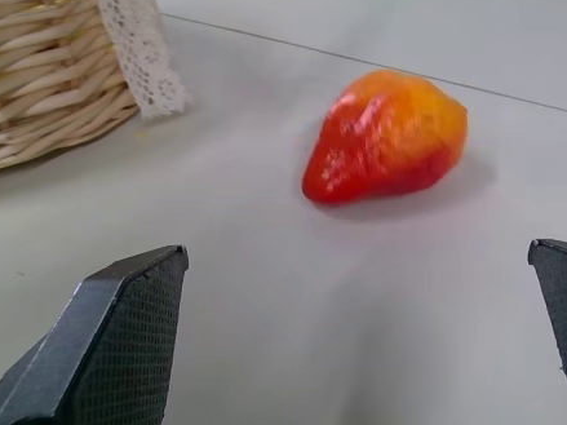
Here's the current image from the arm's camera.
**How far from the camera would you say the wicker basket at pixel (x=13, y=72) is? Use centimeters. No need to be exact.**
roughly 21 cm

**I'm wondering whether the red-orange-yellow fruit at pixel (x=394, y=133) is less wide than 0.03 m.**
no

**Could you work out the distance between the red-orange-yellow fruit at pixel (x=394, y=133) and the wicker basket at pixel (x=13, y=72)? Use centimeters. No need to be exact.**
roughly 16 cm

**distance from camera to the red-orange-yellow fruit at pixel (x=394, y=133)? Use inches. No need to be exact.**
roughly 8 in

